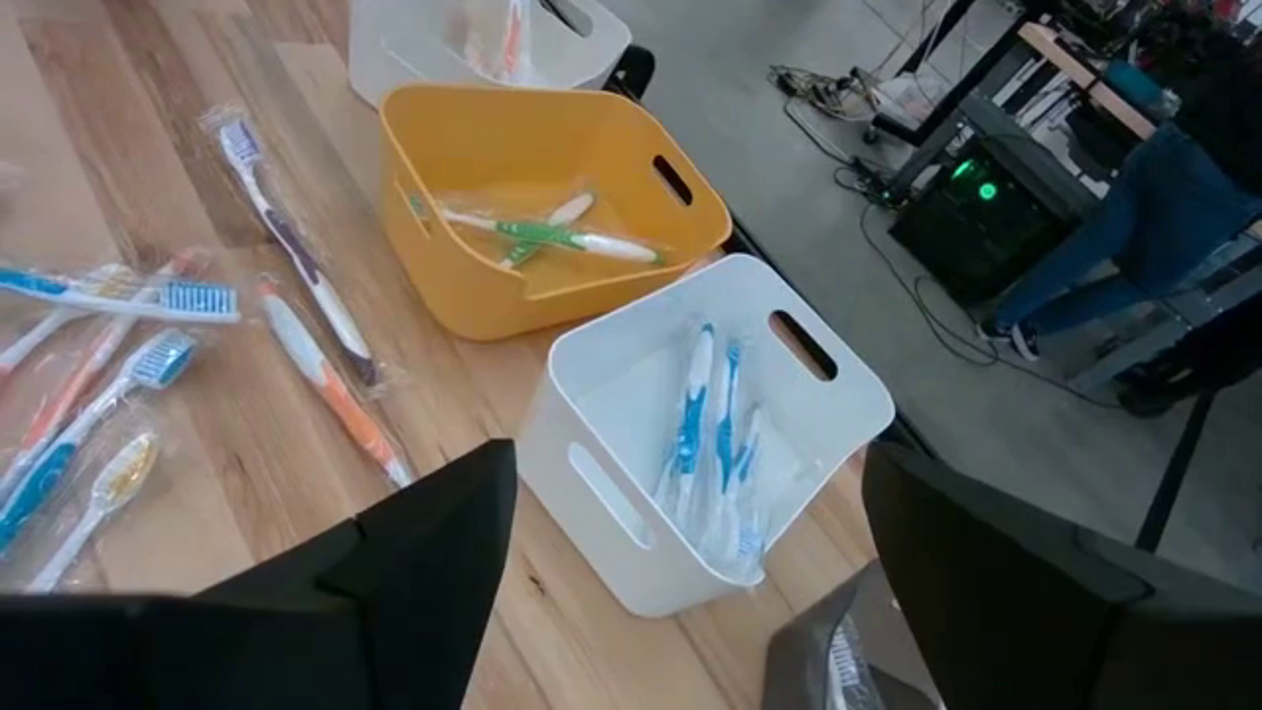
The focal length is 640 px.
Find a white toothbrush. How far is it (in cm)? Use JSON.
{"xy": [121, 480], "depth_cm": 24.5}
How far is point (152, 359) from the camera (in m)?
0.275
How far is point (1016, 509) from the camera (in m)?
0.078
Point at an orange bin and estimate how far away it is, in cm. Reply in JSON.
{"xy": [501, 146], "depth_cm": 42.8}
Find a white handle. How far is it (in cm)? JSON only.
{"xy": [64, 559], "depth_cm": 22.7}
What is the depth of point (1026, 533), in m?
0.072
